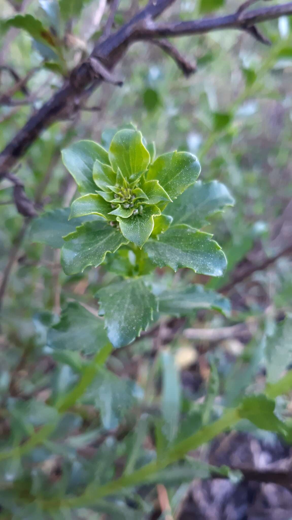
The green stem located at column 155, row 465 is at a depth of 19.0 centimeters.
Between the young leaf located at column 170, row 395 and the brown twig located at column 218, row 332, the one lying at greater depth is the brown twig.
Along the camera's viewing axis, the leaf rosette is 13.0 centimeters out.
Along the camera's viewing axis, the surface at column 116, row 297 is 13.4 centimeters out.
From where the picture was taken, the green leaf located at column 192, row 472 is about 18.5 centimeters away.
